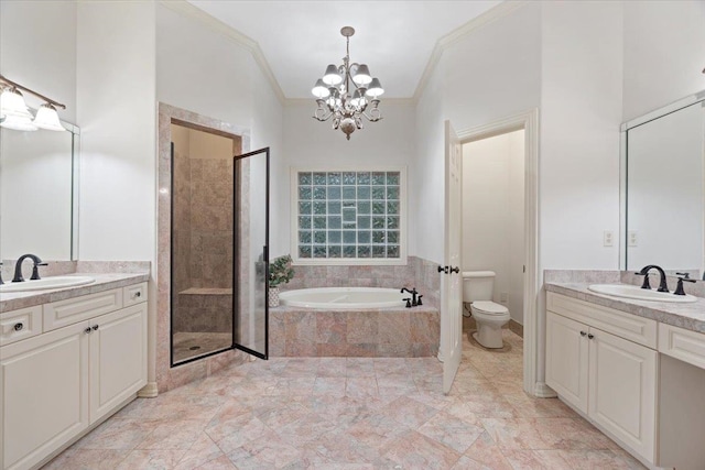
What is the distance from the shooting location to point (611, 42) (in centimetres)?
231

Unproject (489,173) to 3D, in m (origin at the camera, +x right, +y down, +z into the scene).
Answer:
(1.76, -0.79, 4.10)

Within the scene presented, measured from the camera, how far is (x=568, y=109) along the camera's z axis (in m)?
2.33

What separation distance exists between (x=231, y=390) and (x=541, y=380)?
2.32 metres

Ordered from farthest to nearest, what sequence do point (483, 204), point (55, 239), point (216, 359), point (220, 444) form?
1. point (483, 204)
2. point (216, 359)
3. point (55, 239)
4. point (220, 444)

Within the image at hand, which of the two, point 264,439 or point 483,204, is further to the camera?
point 483,204

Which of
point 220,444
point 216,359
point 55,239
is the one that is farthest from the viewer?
point 216,359

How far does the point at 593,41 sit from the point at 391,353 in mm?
3003

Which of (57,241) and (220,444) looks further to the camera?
(57,241)

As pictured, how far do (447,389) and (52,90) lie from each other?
350 centimetres

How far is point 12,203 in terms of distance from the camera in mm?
1974

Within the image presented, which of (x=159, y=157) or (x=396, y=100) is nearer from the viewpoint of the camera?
(x=159, y=157)

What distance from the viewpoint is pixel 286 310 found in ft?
10.3

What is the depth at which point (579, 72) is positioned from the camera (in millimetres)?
2320

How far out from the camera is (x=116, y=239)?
238 cm

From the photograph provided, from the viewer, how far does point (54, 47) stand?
2215mm

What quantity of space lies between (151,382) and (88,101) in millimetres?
2134

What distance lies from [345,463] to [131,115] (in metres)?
2.71

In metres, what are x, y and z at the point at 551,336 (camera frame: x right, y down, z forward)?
(1.41, 0.72, 2.26)

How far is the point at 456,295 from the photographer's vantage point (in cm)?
271

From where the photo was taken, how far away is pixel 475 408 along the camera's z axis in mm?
2184

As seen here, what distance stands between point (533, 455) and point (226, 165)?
4052 millimetres

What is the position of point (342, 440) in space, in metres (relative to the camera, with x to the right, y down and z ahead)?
(-0.06, 1.18, 1.84)
